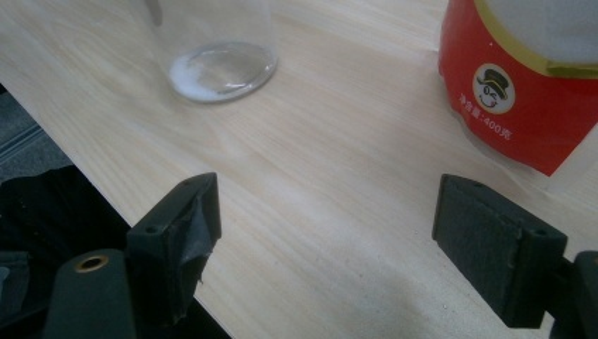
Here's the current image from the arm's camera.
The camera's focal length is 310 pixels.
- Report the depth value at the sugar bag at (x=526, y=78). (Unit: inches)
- Around 4.5 in.
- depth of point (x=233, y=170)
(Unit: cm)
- Around 17.1 cm.
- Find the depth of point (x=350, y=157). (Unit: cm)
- Around 16.7 cm.
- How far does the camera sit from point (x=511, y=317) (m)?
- Around 0.068 m.
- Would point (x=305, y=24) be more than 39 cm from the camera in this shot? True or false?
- False.
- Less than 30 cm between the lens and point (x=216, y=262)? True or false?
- True.
